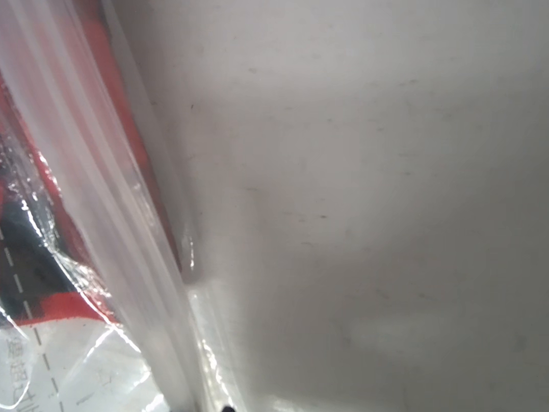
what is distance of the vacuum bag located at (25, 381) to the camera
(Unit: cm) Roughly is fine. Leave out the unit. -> 12
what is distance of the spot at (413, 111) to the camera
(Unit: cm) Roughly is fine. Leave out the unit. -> 11
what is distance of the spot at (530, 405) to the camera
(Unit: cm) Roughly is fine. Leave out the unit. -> 11
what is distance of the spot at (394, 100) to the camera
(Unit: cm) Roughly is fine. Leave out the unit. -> 11
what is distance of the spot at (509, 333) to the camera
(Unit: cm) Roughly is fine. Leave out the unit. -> 11
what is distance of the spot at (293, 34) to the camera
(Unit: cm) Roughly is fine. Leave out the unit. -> 11
